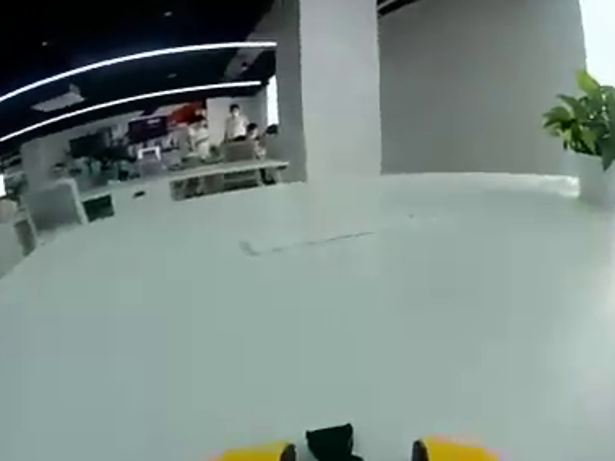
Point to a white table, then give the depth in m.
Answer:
(490, 315), 0.199 m

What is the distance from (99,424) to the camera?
12.7 cm

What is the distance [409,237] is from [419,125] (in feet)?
9.93

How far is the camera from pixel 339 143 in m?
2.87

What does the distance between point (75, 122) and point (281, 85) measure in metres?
3.69

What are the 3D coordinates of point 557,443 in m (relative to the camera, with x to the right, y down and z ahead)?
(0.102, 0.084, 0.092)

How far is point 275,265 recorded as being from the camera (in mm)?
318

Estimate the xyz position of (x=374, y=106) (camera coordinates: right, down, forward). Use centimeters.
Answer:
(56.1, -112.0, 289.3)

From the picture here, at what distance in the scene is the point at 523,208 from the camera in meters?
0.52

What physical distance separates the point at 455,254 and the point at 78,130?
5.83m

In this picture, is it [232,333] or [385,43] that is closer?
[232,333]

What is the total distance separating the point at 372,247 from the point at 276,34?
327.7 centimetres

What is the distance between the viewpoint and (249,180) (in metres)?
2.89

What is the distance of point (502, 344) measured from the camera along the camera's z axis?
167mm

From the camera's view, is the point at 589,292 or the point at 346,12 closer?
the point at 589,292

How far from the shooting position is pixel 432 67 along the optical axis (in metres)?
2.77

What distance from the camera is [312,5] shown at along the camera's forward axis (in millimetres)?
2479

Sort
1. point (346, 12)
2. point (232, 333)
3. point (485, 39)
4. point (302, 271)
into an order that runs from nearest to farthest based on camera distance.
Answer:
point (232, 333) < point (302, 271) < point (485, 39) < point (346, 12)
